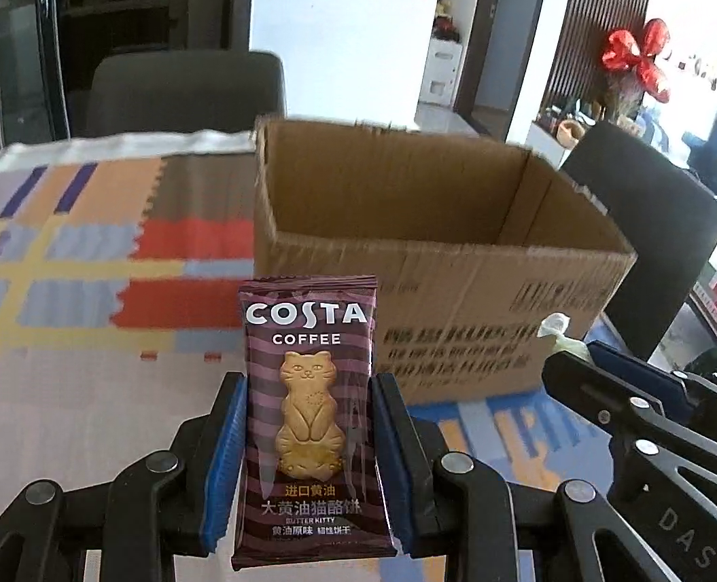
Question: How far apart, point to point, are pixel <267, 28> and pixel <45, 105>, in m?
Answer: Approx. 0.929m

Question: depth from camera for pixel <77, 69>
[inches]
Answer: Approx. 95.4in

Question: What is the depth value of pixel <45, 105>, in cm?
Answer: Approx. 116.0cm

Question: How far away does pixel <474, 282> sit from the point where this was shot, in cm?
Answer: Approx. 21.0cm

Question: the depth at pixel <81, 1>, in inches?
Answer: Approx. 89.5in

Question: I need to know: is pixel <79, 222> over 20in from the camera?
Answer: Nope

